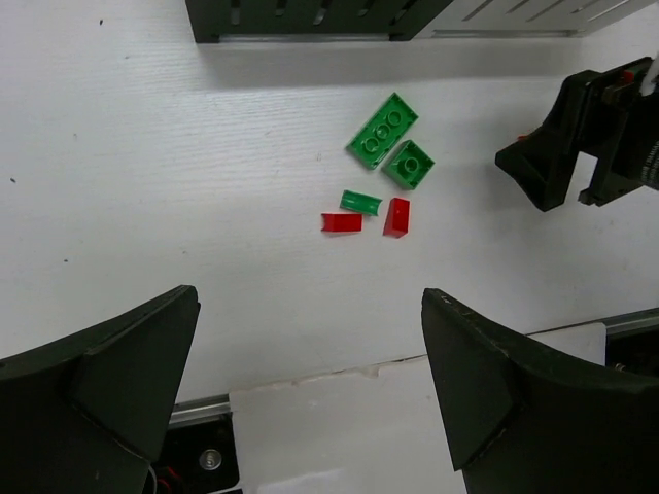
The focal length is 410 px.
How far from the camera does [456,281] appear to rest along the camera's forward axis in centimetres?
40.4

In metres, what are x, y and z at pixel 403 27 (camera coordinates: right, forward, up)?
(0.068, 0.334, 0.186)

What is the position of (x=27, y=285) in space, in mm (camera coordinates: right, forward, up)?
(-238, 323, -28)

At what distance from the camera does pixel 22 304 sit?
32.4 cm

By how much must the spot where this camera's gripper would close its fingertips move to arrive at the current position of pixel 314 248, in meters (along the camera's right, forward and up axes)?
(-0.001, 0.220, 0.019)

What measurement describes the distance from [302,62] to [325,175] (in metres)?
0.10

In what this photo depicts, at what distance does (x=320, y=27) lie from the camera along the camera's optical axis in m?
0.32

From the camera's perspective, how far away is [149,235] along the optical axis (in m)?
0.34

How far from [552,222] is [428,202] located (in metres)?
0.14

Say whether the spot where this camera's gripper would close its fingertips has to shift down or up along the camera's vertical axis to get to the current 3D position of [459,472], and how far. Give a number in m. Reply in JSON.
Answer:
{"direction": "down", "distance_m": 0.043}

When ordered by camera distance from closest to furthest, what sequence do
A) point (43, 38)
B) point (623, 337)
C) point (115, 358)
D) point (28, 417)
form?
point (28, 417), point (115, 358), point (43, 38), point (623, 337)

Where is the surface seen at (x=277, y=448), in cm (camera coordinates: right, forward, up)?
(-4.2, 38.1, -18.7)

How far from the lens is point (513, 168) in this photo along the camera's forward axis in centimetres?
34.4

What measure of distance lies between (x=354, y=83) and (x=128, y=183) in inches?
8.36

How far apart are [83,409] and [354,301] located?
12.30 inches

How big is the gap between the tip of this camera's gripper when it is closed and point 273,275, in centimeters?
21.8

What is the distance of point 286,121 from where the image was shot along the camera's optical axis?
350mm

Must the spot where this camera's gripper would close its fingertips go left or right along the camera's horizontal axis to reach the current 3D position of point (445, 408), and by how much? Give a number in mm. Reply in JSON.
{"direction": "right", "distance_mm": 42}

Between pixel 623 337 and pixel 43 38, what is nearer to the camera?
pixel 43 38

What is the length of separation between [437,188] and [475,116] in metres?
0.08

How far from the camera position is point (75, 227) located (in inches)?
12.81

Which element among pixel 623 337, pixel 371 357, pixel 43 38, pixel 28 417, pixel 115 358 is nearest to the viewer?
pixel 28 417

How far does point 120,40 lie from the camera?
31.6 cm

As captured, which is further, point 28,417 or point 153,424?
point 153,424

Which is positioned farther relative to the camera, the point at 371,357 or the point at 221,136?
the point at 371,357

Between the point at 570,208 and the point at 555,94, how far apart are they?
0.12 meters

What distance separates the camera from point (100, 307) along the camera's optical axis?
1.104ft
